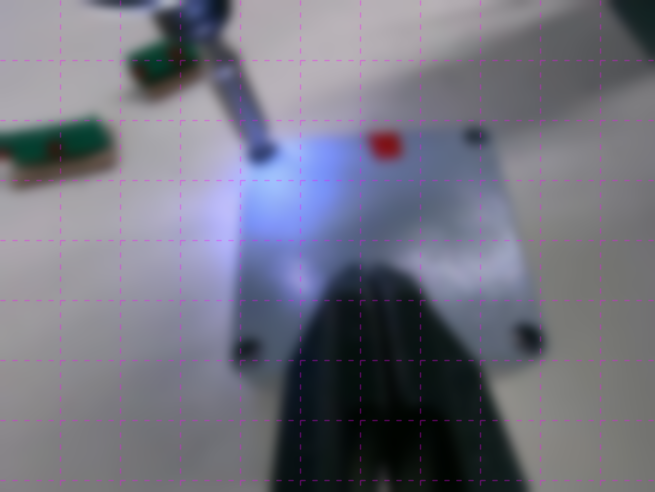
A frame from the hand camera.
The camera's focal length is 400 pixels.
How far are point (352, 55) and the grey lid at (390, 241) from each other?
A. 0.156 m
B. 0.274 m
A
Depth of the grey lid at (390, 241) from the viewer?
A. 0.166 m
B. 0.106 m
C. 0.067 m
B
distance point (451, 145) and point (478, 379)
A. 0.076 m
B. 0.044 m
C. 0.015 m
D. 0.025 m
A
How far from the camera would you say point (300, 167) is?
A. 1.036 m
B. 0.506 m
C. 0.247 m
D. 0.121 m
D
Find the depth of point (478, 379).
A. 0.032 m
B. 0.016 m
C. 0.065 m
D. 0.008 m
C
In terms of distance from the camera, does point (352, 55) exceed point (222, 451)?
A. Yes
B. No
A
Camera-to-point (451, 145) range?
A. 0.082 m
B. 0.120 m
B
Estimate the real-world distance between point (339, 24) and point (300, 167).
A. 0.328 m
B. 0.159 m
B
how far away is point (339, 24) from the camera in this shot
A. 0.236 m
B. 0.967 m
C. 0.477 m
A
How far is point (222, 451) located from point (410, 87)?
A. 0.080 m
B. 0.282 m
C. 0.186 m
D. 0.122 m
C
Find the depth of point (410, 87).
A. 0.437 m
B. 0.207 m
B
